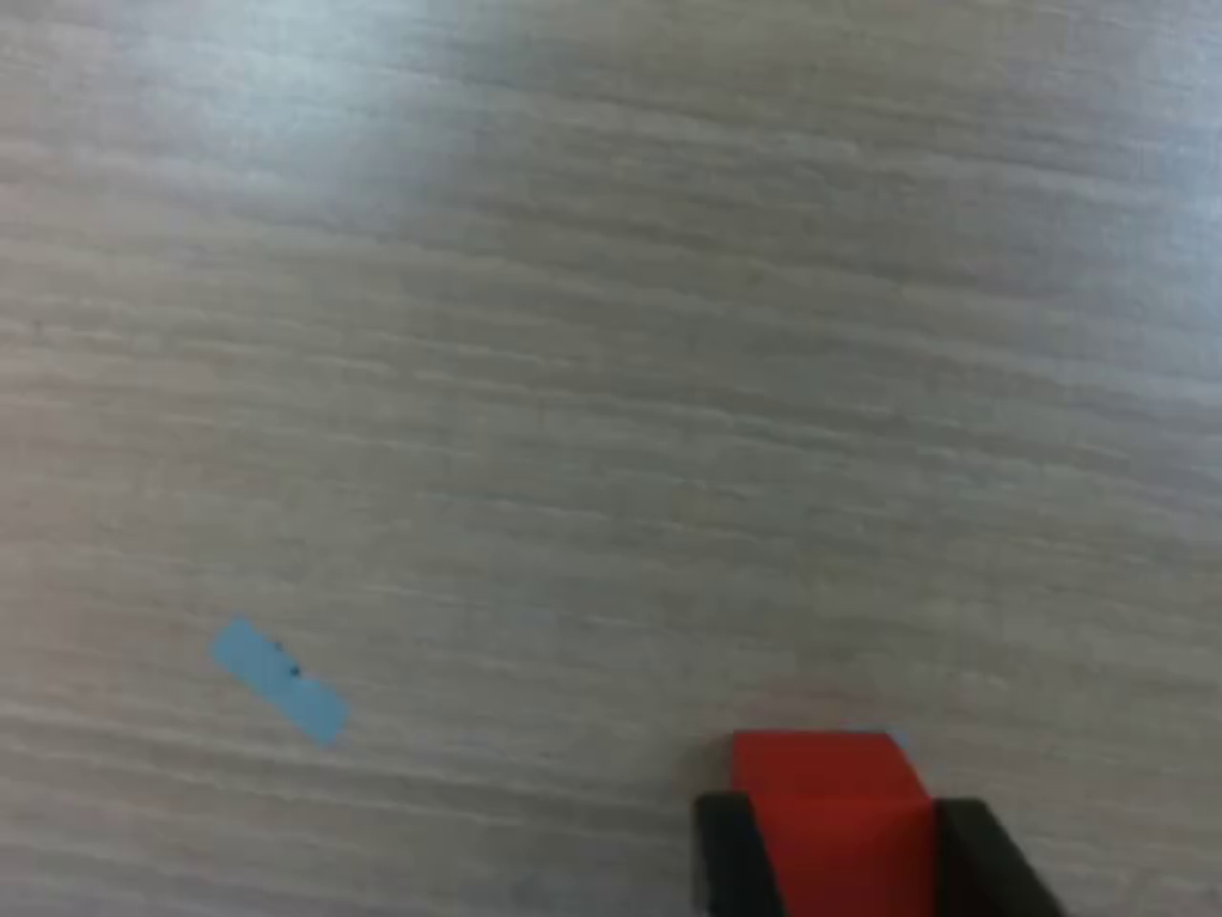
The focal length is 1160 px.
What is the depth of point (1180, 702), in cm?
18.2
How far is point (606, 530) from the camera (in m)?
0.178
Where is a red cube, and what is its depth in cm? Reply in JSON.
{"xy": [831, 812], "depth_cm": 15.5}
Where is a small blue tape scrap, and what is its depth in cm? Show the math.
Location: (277, 682)
Edge pixels: (221, 630), (342, 729)
Size in pixels = sqrt((342 - 221)**2 + (729 - 630)**2) = 156 px
Real size ~ 2.4 cm
Depth = focal length * real size / size in pixels = 1160 * 2.4 / 156 = 17.8 cm
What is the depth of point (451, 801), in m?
0.183
